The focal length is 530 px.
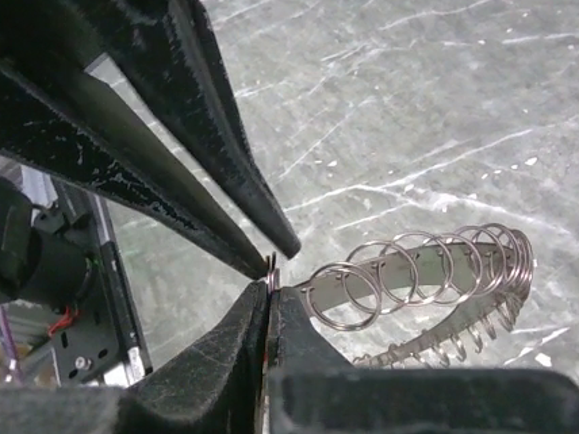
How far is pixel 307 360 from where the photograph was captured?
93 mm

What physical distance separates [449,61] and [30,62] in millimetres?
366

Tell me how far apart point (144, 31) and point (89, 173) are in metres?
0.032

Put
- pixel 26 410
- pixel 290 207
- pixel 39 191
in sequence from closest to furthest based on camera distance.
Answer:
pixel 26 410 → pixel 290 207 → pixel 39 191

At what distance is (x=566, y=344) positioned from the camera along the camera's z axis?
30.2 centimetres

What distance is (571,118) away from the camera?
0.350 meters

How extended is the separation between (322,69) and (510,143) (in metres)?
0.178

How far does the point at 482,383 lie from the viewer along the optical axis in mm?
42

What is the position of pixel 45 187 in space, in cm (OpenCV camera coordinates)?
(-26.5, -3.2, 57.8)

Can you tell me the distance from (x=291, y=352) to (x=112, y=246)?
437 millimetres

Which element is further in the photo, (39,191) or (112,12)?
(39,191)

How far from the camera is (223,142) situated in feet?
0.393

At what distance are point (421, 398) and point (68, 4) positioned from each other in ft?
0.273

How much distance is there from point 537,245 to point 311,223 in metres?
0.161

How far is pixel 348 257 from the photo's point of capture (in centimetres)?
38.1

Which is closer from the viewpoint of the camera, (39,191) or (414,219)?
(414,219)

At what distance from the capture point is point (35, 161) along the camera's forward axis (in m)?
0.106

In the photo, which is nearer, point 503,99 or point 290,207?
point 503,99

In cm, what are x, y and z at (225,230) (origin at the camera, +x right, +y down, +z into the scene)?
(-1.7, 0.4, 14.2)

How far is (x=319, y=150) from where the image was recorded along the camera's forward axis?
0.434 metres

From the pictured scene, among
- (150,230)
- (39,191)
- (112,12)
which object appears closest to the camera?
(112,12)

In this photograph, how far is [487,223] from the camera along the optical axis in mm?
346

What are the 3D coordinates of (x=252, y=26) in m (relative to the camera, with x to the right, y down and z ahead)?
(-0.036, -0.188, 0.528)
